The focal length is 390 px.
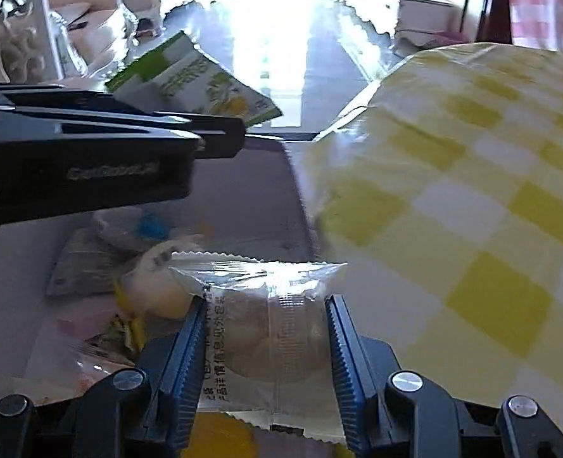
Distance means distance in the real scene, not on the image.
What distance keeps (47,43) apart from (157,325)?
5.259ft

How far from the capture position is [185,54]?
184mm

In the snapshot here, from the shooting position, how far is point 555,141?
1.127 feet

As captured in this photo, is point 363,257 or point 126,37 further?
point 126,37

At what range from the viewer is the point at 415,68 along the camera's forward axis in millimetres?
456

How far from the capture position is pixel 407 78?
0.42 metres

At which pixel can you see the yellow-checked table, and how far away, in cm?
[551,234], 23.8 cm

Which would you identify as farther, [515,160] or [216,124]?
[515,160]

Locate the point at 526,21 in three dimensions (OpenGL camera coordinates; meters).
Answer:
(0.817, 0.666, -0.962)

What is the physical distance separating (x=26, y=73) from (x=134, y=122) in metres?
1.76

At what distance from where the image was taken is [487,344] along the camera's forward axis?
17.8cm

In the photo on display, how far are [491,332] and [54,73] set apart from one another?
1811mm

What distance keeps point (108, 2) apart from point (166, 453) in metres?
2.71

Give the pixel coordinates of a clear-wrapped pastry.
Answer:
[266, 329]

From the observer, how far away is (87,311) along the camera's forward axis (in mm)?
309

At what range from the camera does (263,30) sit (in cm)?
312.2

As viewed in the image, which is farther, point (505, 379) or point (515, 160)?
point (515, 160)

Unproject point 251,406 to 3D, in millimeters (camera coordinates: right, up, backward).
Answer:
(-9, -54, -109)

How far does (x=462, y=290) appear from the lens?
0.20m
